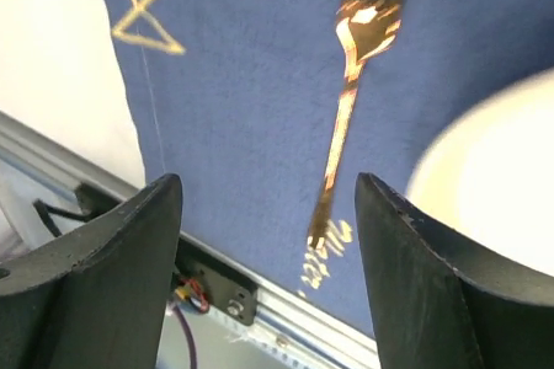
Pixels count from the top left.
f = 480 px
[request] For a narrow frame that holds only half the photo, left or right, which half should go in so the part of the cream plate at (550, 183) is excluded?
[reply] Left
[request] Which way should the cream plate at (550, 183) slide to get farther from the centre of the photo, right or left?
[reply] Right
